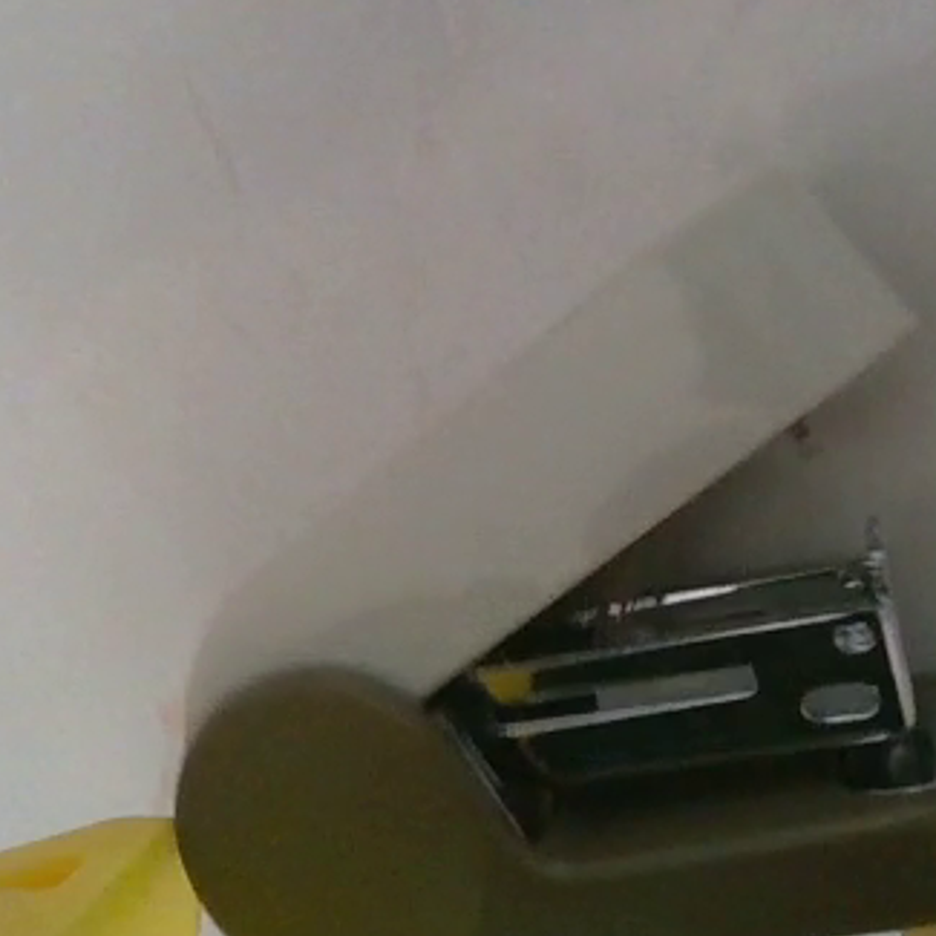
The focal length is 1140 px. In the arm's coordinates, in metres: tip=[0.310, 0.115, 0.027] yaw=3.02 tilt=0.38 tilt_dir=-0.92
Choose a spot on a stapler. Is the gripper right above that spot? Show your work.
Stapler: at (629, 905)
Where the gripper would land: (552, 877)
Gap right in the picture ≈ 0.009 m
Gap up in the picture ≈ 0.007 m, after correcting for the viewing angle (in raw pixels, the point is below the landing spot)
Picture right, in the arm's axes = (cos(yaw), sin(yaw)) = (cos(3.02), sin(3.02)) = (-0.993, 0.121)
Picture up, in the arm's axes = (-sin(yaw), cos(yaw)) = (-0.121, -0.993)
Move = gap right × picture right + gap up × picture up = 0.009 × (-0.993, 0.121) + 0.007 × (-0.121, -0.993) = (-0.010, -0.006) m
Target = tip + move = (0.310, 0.115) + (-0.010, -0.006) = (0.300, 0.109) m
Distance to move = √((-0.010)² + (-0.006)²) = 0.012 m
Lined up (within 0.02 m)? 0.012 < 0.02, so yes
